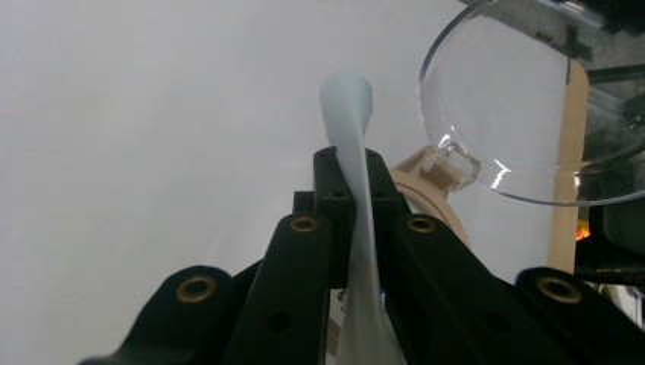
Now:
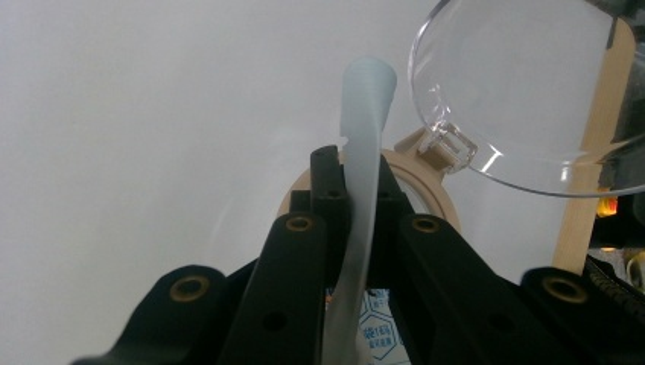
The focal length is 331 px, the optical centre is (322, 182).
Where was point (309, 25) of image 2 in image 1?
[300, 57]
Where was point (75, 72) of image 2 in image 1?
[60, 98]
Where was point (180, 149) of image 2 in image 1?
[170, 177]
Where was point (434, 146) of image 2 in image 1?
[439, 165]
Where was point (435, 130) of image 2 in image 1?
[441, 148]
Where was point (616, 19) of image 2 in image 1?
[570, 59]
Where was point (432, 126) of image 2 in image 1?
[438, 145]
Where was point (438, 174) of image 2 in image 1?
[443, 192]
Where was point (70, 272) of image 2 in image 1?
[43, 313]
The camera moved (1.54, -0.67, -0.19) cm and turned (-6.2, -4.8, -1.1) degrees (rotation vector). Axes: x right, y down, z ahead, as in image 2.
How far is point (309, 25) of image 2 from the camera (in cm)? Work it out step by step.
Same point in image 1: (300, 57)
Lens distortion: small
With the camera's turn undone = (300, 57) rotated by (6.2, 4.8, 1.1) degrees = (330, 14)
Disparity in x = 330 − 309 = 21 px
Pixels from centre = 330 − 322 = 8 px
Depth = (focal length × move right − pixels from centre × move ahead) ÷ disparity = (331 × 1.54 − 8 × (-0.19)) ÷ 21 = (509.74 − (-1.52)) ÷ 21 = 511.26 ÷ 21 = 24.3 cm
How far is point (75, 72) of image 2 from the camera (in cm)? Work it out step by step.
Same point in image 1: (60, 98)
Lens distortion: small
With the camera's turn undone = (60, 98) rotated by (6.2, 4.8, 1.1) degrees = (97, 60)
Disparity in x = 97 − 75 = 22 px
Pixels from centre = 97 − 322 = -225 px
Depth = (focal length × move right − pixels from centre × move ahead) ÷ disparity = (331 × 1.54 − (-225) × (-0.19)) ÷ 22 = (509.74 − 42.75) ÷ 22 = 466.99 ÷ 22 = 21.2 cm
